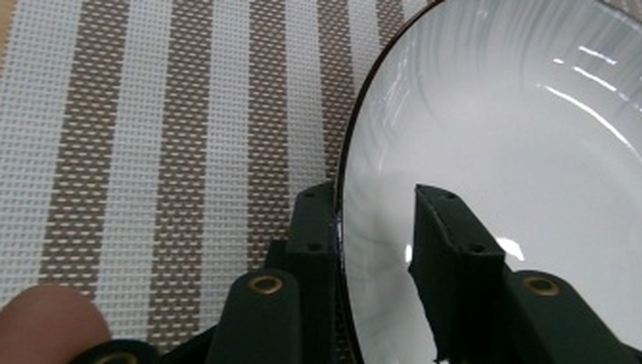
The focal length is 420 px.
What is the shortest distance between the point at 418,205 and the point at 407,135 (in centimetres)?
3.1

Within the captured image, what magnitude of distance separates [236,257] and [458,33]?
94 mm

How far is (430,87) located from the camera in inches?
5.08

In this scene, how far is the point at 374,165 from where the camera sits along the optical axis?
103mm

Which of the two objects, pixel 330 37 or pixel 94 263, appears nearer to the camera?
pixel 94 263

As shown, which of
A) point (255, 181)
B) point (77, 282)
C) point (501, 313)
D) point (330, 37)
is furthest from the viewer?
point (330, 37)

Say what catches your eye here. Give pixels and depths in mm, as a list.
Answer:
- plate [556,188]: 146 mm

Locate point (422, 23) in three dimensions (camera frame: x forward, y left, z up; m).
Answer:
(0.113, -0.028, 0.043)

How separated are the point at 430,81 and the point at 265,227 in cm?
6.7

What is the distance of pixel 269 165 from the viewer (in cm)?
11.9

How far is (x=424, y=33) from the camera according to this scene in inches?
4.56

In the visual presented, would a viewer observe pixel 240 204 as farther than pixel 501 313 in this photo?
Yes

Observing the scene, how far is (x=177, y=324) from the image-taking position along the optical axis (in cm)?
9.9

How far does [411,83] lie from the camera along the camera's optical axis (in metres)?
0.122

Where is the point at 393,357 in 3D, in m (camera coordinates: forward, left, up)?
(0.094, -0.017, -0.041)

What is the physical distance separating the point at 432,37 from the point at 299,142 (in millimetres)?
49

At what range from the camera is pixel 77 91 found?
0.359ft

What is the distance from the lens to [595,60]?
150 millimetres
